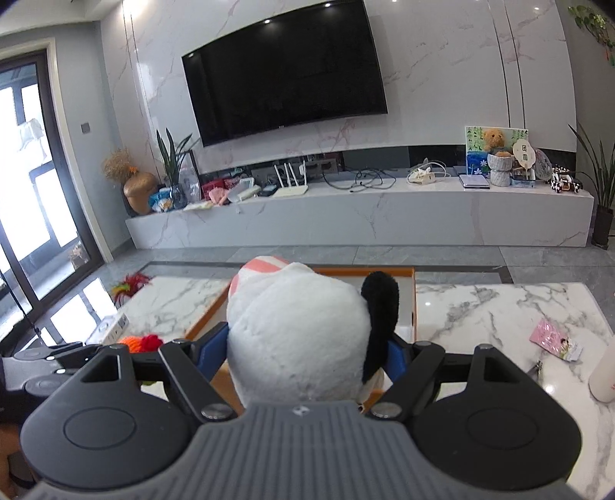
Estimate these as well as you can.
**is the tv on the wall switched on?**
no, its screen is dark.

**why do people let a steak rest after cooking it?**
resting helps the meat hold on to its juices when you cut it.

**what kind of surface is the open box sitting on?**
it's on a white marble-look surface with grey veins.

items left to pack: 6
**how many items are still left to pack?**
6 items

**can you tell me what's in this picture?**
a gripper with dark grey fingers is holding a white plush-looking object over an open box, in a room with marble-look walls, a wall-mounted tv and a long ledge full of odds and ends.

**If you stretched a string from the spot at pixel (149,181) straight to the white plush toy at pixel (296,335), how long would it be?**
2.38 metres

